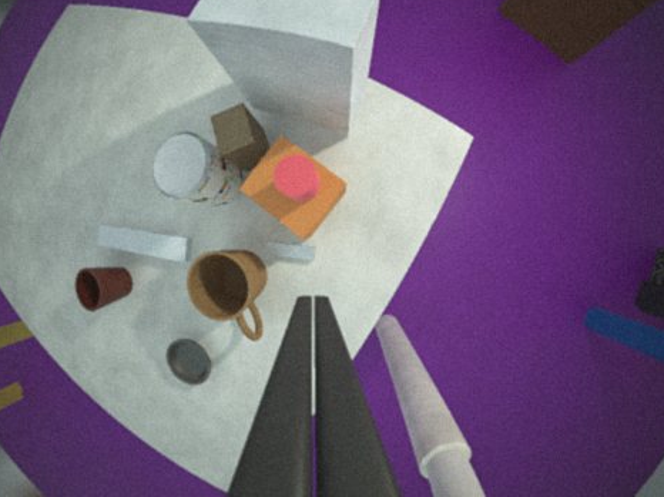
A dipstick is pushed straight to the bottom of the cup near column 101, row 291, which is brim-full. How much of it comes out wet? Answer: 7.8 centimetres
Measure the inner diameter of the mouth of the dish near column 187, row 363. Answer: 6.7 centimetres
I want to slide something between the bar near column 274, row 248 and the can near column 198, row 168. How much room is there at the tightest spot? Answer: 7.6 centimetres
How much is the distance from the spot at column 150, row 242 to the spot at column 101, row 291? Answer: 10.2 centimetres
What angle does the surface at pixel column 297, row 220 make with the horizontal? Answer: 0°
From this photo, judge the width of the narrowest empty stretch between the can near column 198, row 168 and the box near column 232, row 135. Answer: 0.6 centimetres
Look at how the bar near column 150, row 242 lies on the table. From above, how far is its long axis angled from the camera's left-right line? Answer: 8°
